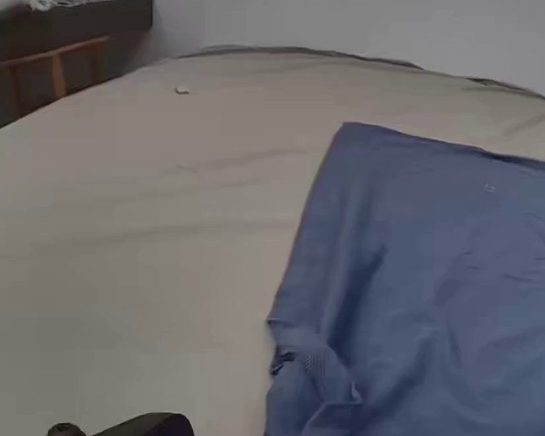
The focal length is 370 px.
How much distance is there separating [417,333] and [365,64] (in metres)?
1.13

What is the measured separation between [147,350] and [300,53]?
127.1 cm

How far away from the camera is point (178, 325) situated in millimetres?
249

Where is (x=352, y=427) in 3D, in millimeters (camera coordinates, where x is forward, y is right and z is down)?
(168, 36, 107)

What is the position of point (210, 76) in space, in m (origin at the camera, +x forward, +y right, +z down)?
(0.939, -0.174, -0.362)

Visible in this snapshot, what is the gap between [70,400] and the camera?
197mm

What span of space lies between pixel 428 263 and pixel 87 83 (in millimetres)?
1521

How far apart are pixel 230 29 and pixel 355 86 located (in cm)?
81.5

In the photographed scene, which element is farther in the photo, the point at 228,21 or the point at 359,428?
the point at 228,21

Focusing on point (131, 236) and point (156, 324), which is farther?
point (131, 236)

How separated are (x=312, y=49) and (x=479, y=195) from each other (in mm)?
1144

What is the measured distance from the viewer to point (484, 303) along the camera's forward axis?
0.804ft

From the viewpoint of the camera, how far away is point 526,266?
0.28 metres

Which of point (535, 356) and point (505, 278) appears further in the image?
point (505, 278)

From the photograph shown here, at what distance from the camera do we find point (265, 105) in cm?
69.1

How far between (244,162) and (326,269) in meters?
0.22

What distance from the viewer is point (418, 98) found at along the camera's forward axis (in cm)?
80.0

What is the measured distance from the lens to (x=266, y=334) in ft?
0.78

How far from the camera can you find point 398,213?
0.36 m

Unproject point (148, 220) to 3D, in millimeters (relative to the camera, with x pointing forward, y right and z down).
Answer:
(359, -122, 1)

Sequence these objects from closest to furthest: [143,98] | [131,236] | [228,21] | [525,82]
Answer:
[131,236]
[143,98]
[525,82]
[228,21]

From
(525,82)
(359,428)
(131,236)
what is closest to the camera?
(359,428)

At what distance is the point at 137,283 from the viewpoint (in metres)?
0.28
